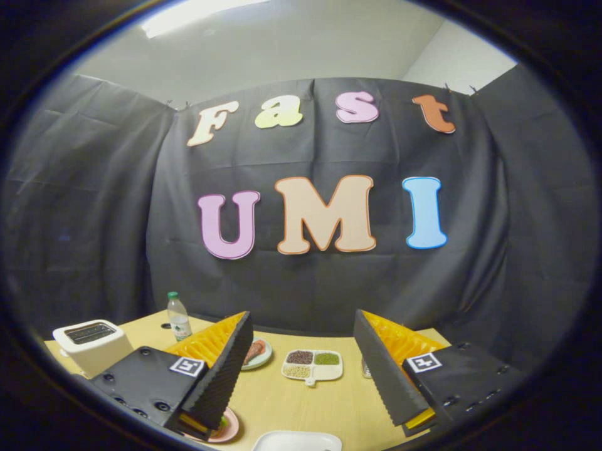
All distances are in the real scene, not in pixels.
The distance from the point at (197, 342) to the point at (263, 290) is 68.6 cm.
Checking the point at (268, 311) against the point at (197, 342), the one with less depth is the point at (197, 342).
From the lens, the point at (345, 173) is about 70.3 cm away.
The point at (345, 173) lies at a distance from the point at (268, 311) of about 66.1 cm.
